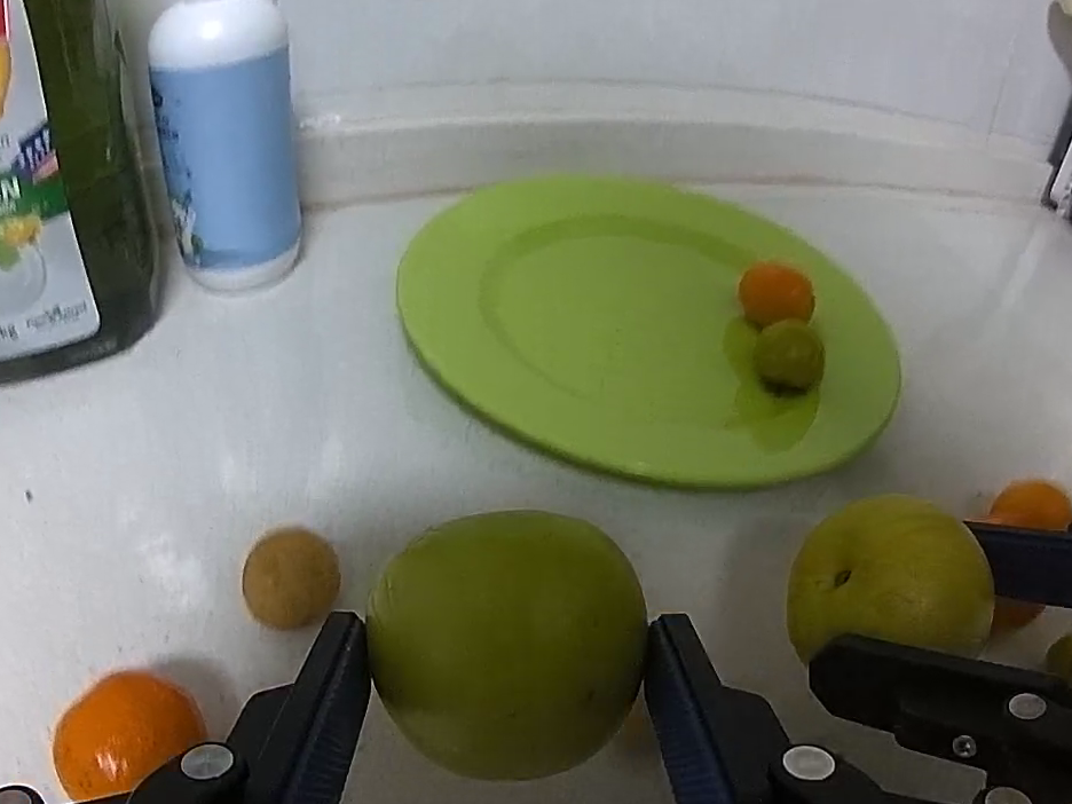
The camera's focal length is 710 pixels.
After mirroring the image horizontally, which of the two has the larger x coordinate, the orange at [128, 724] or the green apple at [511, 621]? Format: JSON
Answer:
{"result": "the orange"}
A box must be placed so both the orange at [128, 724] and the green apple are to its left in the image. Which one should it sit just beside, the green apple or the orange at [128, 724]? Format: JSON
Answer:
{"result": "the green apple"}
